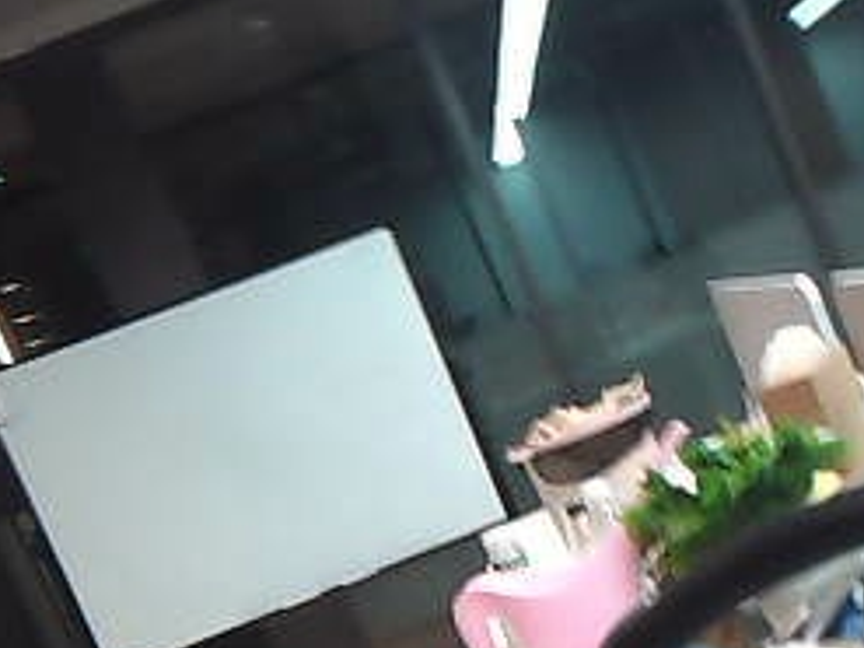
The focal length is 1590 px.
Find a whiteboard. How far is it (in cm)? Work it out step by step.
Pixel: (243, 453)
Edge pixels: (43, 528), (446, 369)
Size in pixels = √((446 - 43)² + (528 - 369)²) = 433 px
Actual size ≈ 119.6 cm
Depth = focal length · actual size / size in pixels = 1590 · 119.6 / 433 = 439.2 cm
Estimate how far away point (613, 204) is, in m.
5.60
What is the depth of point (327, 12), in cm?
548.0
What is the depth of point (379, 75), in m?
5.51
